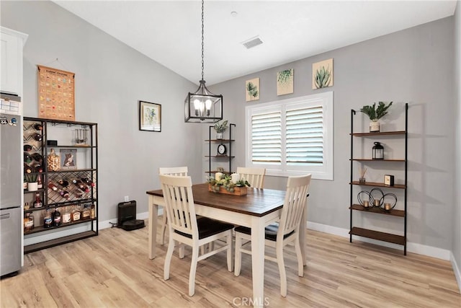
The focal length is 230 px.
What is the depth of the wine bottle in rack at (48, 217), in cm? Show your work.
Edge pixels: (47, 208), (47, 228)
True size ≈ 27.6 cm
Apparent size = 228 - 208 = 20 px
Distance = focal length · true size / apparent size = 230 · 27.6 / 20 = 317.4 cm
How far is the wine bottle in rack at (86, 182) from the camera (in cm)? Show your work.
Edge pixels: (81, 180), (95, 183)
True size ≈ 21.7 cm
Apparent size = √((95 - 81)² + (183 - 180)²) = 14 px
Distance = focal length · true size / apparent size = 230 · 21.7 / 14 = 356.5 cm
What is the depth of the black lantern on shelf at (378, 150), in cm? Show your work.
Edge pixels: (377, 141), (377, 159)
True size ≈ 23.7 cm
Apparent size = 159 - 141 = 18 px
Distance = focal length · true size / apparent size = 230 · 23.7 / 18 = 302.8 cm
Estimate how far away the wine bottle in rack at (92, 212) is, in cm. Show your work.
Edge pixels: (92, 203), (92, 219)
True size ≈ 24.4 cm
Apparent size = 219 - 203 = 16 px
Distance = focal length · true size / apparent size = 230 · 24.4 / 16 = 350.8 cm
